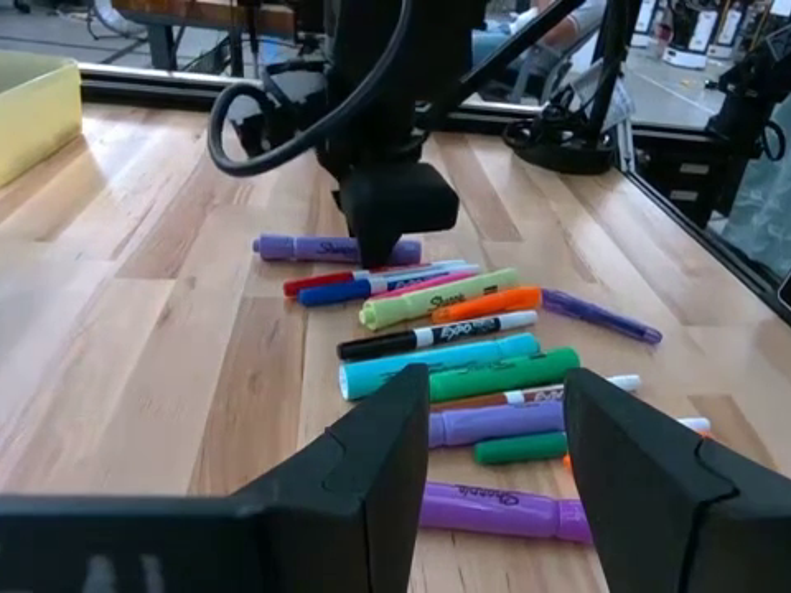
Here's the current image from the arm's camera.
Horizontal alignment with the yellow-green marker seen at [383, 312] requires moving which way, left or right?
left
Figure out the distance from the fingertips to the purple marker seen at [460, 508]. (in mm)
139
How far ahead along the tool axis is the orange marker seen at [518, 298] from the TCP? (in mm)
264
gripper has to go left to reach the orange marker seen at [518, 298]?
no
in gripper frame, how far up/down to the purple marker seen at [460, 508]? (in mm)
down by 107
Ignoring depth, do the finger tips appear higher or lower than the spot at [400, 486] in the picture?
higher
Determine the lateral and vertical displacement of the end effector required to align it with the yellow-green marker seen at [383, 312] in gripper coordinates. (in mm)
left by 59, down by 68
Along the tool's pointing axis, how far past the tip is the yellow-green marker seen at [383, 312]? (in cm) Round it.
22
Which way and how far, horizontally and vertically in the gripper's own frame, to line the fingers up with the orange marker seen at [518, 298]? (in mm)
right by 32, down by 73
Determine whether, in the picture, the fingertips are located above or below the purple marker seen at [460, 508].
above
